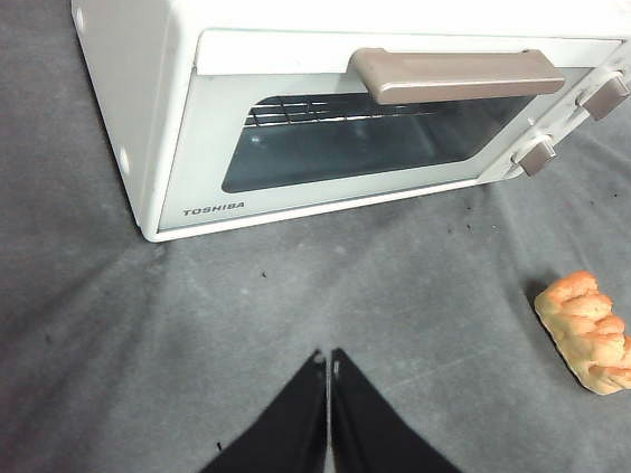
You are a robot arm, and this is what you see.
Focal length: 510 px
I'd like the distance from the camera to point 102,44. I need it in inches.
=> Approximately 12.7 inches.
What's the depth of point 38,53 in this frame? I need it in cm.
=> Approximately 40.9 centimeters.
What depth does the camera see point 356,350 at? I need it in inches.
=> Approximately 14.7 inches.
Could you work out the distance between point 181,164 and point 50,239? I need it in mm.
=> Approximately 127 millimeters.
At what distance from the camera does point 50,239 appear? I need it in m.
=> Approximately 0.337 meters.
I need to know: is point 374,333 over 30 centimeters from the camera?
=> Yes.
